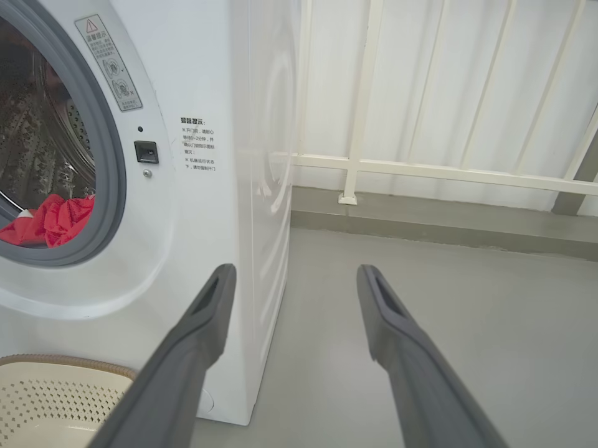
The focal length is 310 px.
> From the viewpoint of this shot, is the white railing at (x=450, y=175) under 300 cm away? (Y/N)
Y.
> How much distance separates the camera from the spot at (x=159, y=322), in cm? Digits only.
39.2
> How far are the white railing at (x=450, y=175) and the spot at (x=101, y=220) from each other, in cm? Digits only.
127.4
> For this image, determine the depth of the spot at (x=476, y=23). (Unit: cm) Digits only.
113.0
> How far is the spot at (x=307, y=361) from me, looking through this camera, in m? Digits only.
0.658
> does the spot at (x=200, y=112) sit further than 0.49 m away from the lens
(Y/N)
N.
